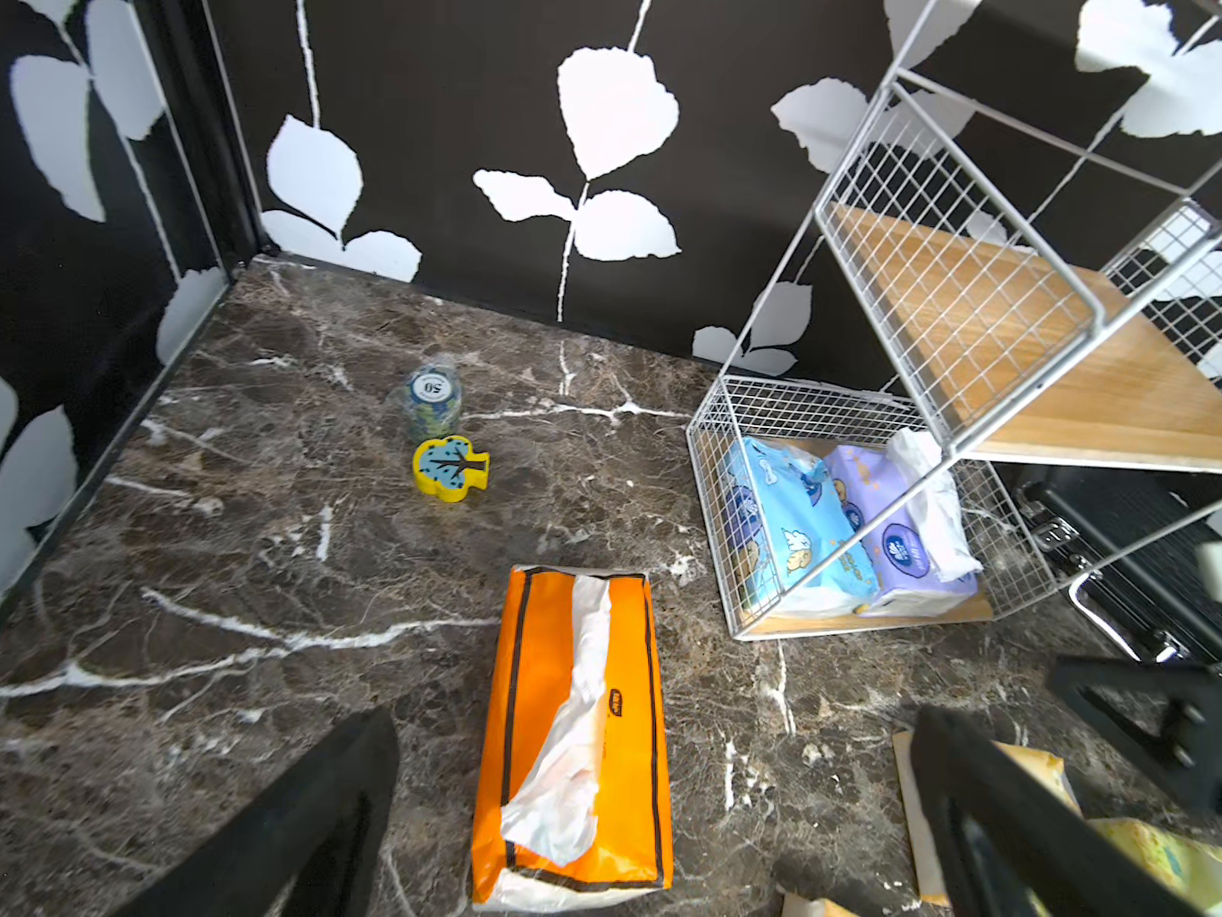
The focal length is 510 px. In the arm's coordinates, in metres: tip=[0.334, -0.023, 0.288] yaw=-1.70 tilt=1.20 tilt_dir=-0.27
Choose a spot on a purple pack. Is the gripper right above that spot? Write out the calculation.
Purple pack: pixel (868, 479)
Where the gripper would land: (528, 840)
Gap right in the picture: about 0.259 m
Gap up in the picture: about 0.254 m
Picture right, in the arm's axes = (cos(yaw), sin(yaw)) = (cos(-1.70), sin(-1.70)) = (-0.129, -0.992)
Picture up, in the arm's axes = (-sin(yaw), cos(yaw)) = (0.992, -0.129)
Move = gap right * picture right + gap up * picture up = 0.259 * (-0.129, -0.992) + 0.254 * (0.992, -0.129) = (0.219, -0.290) m
Target = tip + move = (0.334, -0.023) + (0.219, -0.290) = (0.553, -0.313) m
Length of the move = sqrt(0.219^2 + (-0.290)^2) = 0.363 m
Lined up (within 0.02 m)? 0.363 >= 0.02, so no
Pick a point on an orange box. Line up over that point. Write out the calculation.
Orange box: pixel (624, 867)
Where the gripper would land: (528, 840)
Gap right in the picture: about 0.049 m
Gap up in the picture: about -0.008 m
Picture right, in the arm's axes = (cos(yaw), sin(yaw)) = (cos(-1.70), sin(-1.70)) = (-0.129, -0.992)
Picture up, in the arm's axes = (-sin(yaw), cos(yaw)) = (0.992, -0.129)
Move = gap right * picture right + gap up * picture up = 0.049 * (-0.129, -0.992) + (-0.008) * (0.992, -0.129) = (-0.014, -0.048) m
Target = tip + move = (0.334, -0.023) + (-0.014, -0.048) = (0.320, -0.071) m
Length of the move = sqrt((-0.014)^2 + (-0.048)^2) = 0.050 m
Lined up before moving (within 0.02 m)? 0.050 >= 0.02, so no
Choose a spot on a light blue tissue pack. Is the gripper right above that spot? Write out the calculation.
Light blue tissue pack: pixel (792, 488)
Where the gripper would land: (528, 840)
Gap right in the picture: about 0.182 m
Gap up in the picture: about 0.230 m
Picture right, in the arm's axes = (cos(yaw), sin(yaw)) = (cos(-1.70), sin(-1.70)) = (-0.129, -0.992)
Picture up, in the arm's axes = (-sin(yaw), cos(yaw)) = (0.992, -0.129)
Move = gap right * picture right + gap up * picture up = 0.182 * (-0.129, -0.992) + 0.230 * (0.992, -0.129) = (0.205, -0.210) m
Target = tip + move = (0.334, -0.023) + (0.205, -0.210) = (0.539, -0.233) m
Length of the move = sqrt(0.205^2 + (-0.210)^2) = 0.293 m
Lined up (within 0.02 m)? 0.293 >= 0.02, so no
